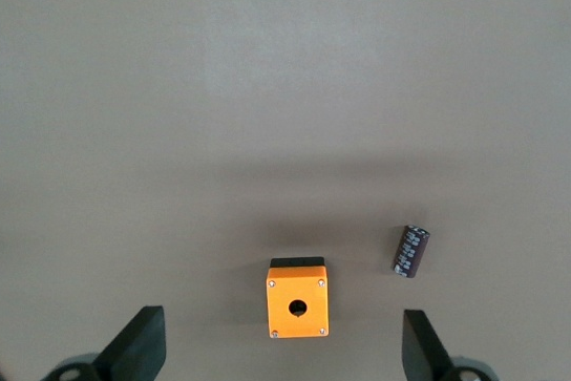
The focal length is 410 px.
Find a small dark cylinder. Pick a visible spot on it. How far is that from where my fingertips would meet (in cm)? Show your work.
Where the fingertips would meet: at (287, 319), depth ~ 16.4 cm
Small dark cylinder: at (411, 251), depth ~ 51.8 cm
Forward = object depth - fingertip depth = 51.8 - 16.4 = 35.4 cm
Right of the fingertips ~ 13.5 cm
Down from the fingertips ~ 4.2 cm
Total distance = sqrt(forward**2 + right**2 + down**2) = sqrt(35.4**2 + 13.5**2 + 4.2**2) = 38.1 cm
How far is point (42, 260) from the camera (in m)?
0.531
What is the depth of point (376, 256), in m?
0.542
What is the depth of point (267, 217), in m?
0.528
